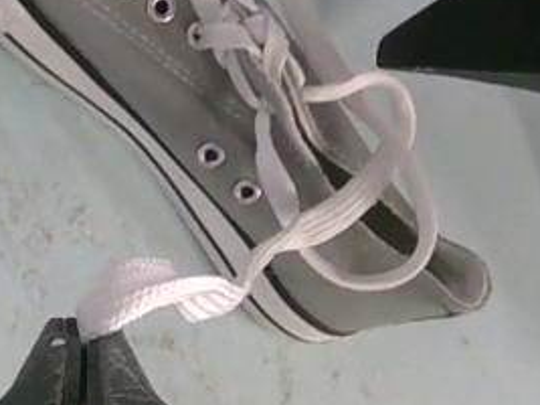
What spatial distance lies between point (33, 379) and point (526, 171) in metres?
0.389

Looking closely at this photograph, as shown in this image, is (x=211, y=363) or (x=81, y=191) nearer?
(x=81, y=191)

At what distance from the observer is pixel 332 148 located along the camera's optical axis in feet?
0.990

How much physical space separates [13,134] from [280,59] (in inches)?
3.64

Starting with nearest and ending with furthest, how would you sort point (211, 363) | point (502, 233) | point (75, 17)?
point (75, 17) < point (211, 363) < point (502, 233)

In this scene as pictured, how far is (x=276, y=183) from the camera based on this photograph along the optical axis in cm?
29.0

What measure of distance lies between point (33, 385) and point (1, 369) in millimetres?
177

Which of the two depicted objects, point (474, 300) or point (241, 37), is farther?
point (474, 300)

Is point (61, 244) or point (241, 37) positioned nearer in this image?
point (241, 37)

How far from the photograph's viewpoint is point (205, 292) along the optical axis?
0.147 m

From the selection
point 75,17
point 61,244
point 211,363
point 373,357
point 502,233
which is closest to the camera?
point 75,17

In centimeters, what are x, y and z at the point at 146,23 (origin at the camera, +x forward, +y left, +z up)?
(27.7, 4.0, 5.7)

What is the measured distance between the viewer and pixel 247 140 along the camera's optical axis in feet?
0.955

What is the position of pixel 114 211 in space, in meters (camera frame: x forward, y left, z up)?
(0.308, 0.056, -0.003)

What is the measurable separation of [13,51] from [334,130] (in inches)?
4.39

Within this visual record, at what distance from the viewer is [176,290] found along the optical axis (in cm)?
14.0

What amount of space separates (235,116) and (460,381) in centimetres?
18.6

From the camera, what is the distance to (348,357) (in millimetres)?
369

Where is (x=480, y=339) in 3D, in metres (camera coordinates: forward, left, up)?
(0.421, -0.093, -0.063)

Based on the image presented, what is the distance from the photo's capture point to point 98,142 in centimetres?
30.8

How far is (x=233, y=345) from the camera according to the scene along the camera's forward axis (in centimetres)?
33.3

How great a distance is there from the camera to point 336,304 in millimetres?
315

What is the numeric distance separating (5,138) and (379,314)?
14.4 cm
